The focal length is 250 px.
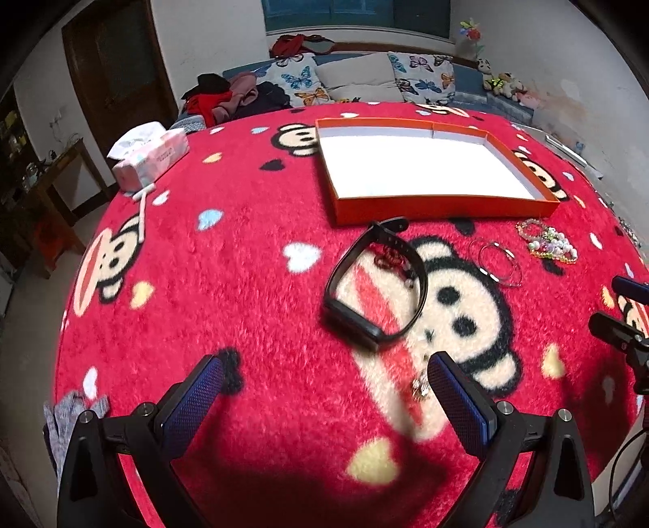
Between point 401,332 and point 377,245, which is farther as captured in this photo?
point 377,245

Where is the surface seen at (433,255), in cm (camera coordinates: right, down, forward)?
(9.1, -2.2, 19.4)

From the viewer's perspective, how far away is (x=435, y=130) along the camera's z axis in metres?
0.312

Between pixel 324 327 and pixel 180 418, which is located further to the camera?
pixel 324 327

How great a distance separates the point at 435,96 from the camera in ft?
4.615

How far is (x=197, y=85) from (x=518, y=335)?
1.757 metres

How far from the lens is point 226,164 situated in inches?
12.10

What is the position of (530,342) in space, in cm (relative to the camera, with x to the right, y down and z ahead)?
(16.3, 4.7, 14.3)

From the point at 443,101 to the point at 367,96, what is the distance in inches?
26.70

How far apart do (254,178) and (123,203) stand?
0.788ft

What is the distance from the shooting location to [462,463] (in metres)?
0.106

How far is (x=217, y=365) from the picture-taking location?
0.355ft

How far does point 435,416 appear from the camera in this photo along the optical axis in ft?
0.414

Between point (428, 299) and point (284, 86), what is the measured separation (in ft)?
5.754

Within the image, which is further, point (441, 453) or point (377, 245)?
point (377, 245)

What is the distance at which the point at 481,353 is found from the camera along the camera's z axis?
144mm

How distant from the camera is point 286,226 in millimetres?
222
